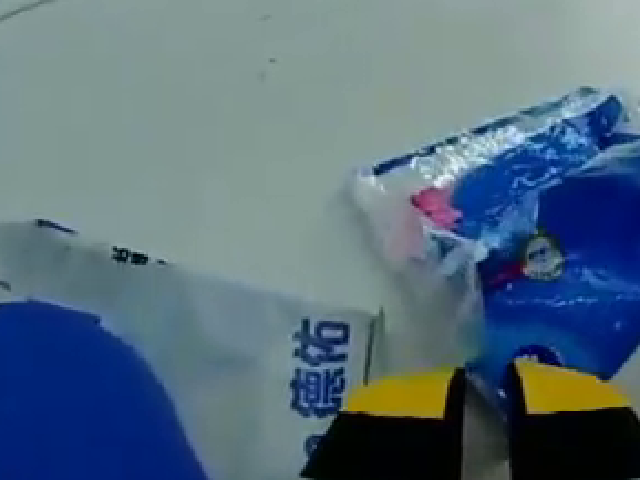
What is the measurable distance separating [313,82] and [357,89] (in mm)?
20

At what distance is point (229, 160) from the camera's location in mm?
175

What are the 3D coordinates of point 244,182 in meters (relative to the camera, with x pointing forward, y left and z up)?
(0.171, 0.028, 0.020)

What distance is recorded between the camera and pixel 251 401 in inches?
4.94

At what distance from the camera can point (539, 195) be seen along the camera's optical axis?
14.2 cm

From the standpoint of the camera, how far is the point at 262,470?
0.118 meters

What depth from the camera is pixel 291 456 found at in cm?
11.7

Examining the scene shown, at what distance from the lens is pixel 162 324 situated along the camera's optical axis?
0.447 feet

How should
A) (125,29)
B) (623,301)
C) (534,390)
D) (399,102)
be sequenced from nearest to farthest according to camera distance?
1. (534,390)
2. (623,301)
3. (399,102)
4. (125,29)

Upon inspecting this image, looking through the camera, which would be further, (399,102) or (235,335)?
(399,102)

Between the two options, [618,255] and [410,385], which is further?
[618,255]

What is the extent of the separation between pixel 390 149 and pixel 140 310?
0.110 metres

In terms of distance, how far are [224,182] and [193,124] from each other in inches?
1.24

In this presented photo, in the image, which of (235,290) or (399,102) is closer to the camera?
(235,290)

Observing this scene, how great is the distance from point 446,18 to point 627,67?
108 millimetres

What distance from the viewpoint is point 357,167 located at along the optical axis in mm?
173

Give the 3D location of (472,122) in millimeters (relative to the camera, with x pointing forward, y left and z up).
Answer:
(183, -63, 49)

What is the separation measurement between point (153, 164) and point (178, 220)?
0.027 metres

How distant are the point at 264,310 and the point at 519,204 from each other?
0.089 m

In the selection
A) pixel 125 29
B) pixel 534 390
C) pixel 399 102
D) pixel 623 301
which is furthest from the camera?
pixel 125 29

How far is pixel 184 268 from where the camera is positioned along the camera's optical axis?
0.469 ft

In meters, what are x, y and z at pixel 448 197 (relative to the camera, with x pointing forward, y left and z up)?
(0.155, -0.044, 0.014)

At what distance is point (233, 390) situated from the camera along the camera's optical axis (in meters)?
0.128
